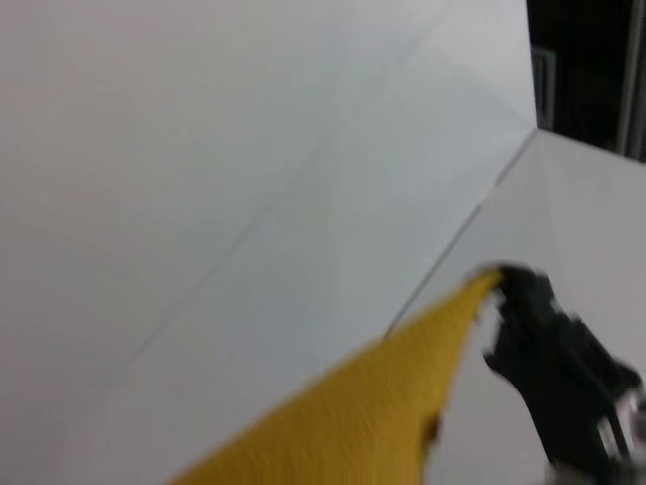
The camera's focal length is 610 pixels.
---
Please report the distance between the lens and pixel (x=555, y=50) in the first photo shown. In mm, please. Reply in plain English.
The z-distance from the camera to pixel (x=555, y=50) in the first photo shown is 2612 millimetres.
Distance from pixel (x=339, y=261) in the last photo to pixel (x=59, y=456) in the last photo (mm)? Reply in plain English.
Taking depth into account, pixel (x=59, y=456) in the last photo and pixel (x=339, y=261) in the last photo are 381 millimetres apart.
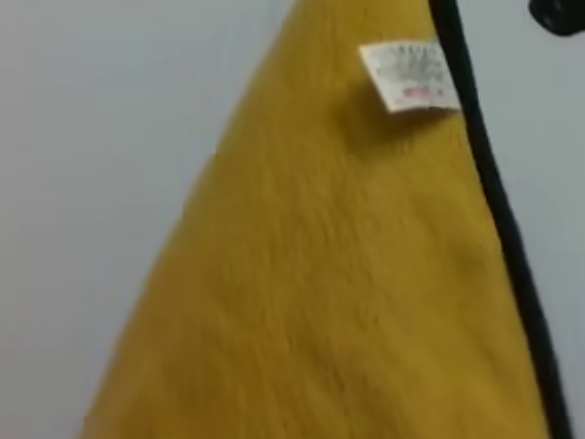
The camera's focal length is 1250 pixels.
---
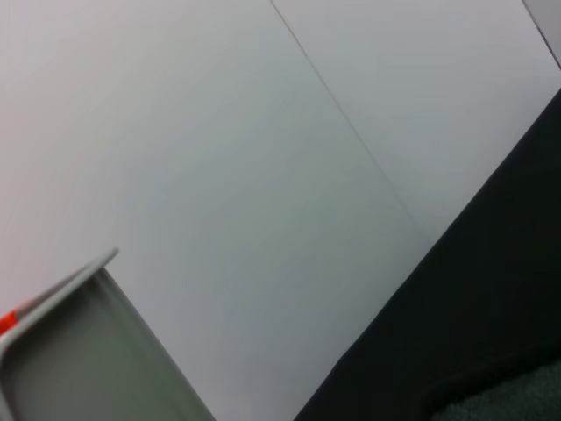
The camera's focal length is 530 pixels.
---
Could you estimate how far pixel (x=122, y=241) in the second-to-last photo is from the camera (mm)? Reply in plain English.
Relative to the camera, pixel (x=122, y=241) in the second-to-last photo sits at a depth of 568 millimetres.
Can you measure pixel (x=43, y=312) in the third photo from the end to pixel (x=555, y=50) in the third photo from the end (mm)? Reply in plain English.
From pixel (x=43, y=312) in the third photo from the end to pixel (x=555, y=50) in the third photo from the end it is 2611 millimetres.
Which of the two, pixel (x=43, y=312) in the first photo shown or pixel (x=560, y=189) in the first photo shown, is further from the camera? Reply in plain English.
Of pixel (x=43, y=312) in the first photo shown and pixel (x=560, y=189) in the first photo shown, the one farther from the camera is pixel (x=560, y=189) in the first photo shown.
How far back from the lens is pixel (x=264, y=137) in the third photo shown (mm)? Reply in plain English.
Pixel (x=264, y=137) in the third photo shown appears at a camera distance of 462 millimetres.
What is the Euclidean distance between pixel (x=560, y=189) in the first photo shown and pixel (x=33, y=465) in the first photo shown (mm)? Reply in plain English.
Measured point to point, pixel (x=560, y=189) in the first photo shown and pixel (x=33, y=465) in the first photo shown are 882 millimetres apart.
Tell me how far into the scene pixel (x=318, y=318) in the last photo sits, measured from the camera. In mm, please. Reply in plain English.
The photo places pixel (x=318, y=318) in the last photo at a depth of 455 millimetres.
